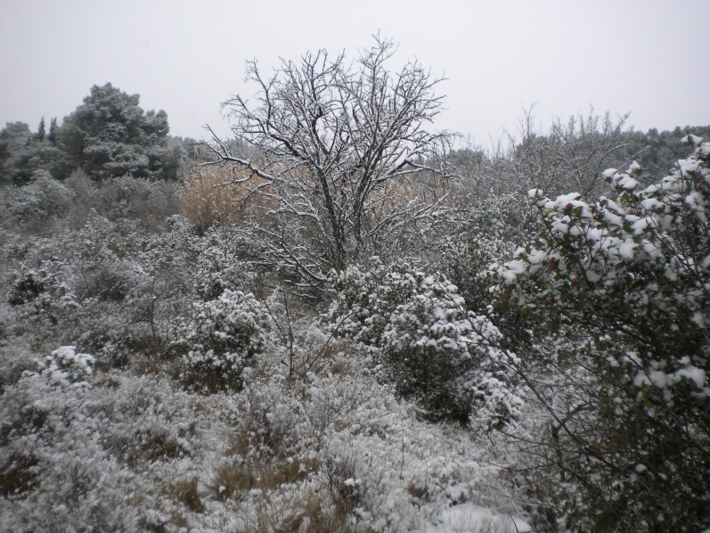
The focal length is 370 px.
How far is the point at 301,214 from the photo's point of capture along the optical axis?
6.82 m

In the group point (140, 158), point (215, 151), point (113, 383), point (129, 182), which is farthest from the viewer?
point (140, 158)

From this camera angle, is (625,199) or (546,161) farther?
(546,161)

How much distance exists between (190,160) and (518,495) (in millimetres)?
23883

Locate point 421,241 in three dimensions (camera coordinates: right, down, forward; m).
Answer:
(1.39, -0.51, 7.67)

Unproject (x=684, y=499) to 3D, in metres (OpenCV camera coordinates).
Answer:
(1.48, 1.04, 1.65)

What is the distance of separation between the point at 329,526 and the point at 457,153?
29103mm

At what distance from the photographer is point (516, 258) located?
2361mm

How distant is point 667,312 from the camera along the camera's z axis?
1.78 m

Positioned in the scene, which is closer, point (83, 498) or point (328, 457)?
point (83, 498)

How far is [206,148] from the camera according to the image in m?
7.34

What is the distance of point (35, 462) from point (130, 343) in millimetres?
2639

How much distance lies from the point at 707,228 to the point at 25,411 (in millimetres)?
4674

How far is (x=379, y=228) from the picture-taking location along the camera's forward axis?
23.8 feet

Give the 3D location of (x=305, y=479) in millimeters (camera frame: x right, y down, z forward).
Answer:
(-385, 1640, 2844)

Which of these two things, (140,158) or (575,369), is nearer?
(575,369)

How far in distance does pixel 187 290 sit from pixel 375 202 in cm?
408

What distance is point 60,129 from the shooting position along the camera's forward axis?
2248 centimetres

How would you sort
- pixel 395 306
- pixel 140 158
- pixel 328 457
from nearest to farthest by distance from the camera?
1. pixel 328 457
2. pixel 395 306
3. pixel 140 158

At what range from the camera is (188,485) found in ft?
8.74

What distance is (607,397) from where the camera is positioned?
186 cm

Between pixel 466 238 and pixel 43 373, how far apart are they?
6778 millimetres

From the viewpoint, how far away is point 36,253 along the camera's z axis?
26.2ft
